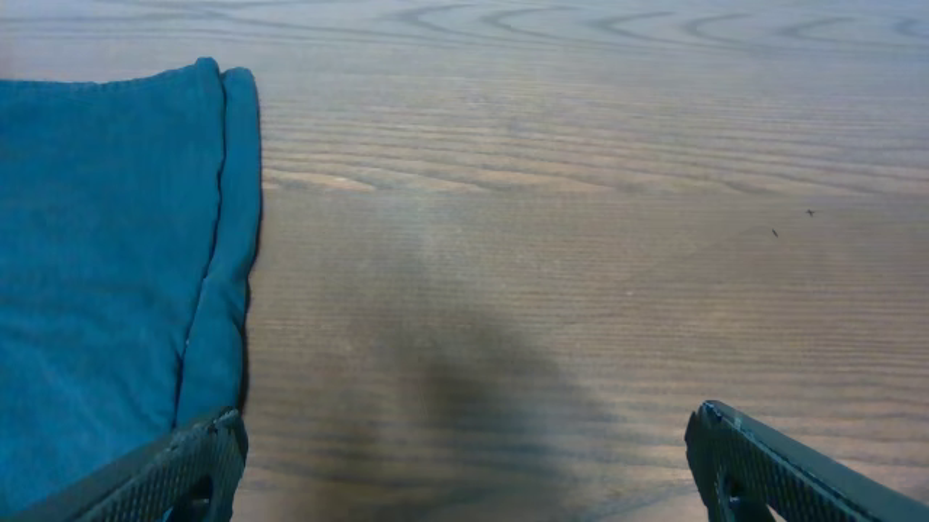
Operator: Straight-line distance, gripper fingertips to the navy cloth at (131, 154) (millimetres)?
Robot: 318mm
